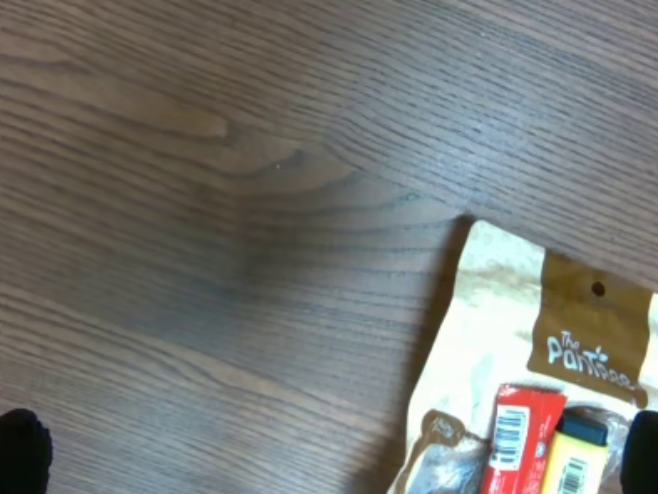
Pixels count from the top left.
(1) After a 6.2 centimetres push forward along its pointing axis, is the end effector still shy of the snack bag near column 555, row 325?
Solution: Yep
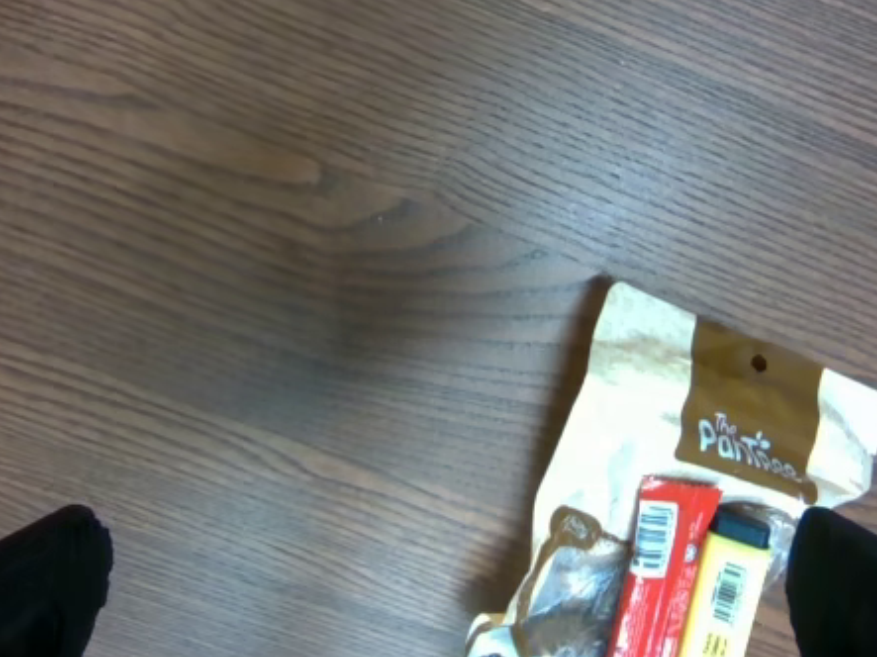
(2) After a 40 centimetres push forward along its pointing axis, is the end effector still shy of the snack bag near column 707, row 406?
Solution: Nope
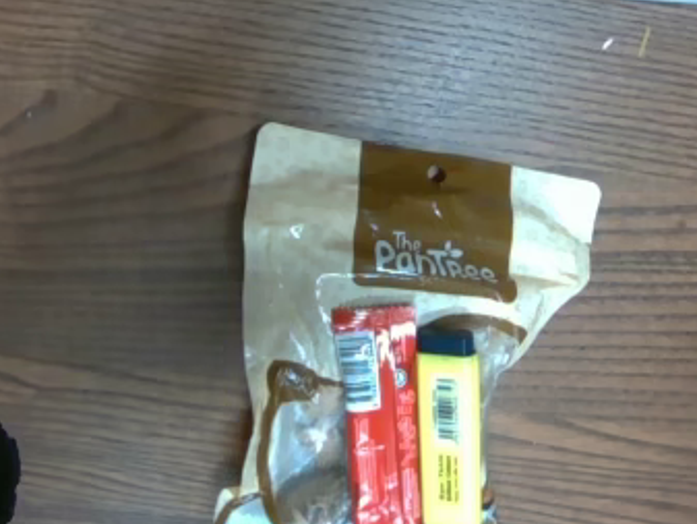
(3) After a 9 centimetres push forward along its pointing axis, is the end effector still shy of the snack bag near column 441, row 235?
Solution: Yep
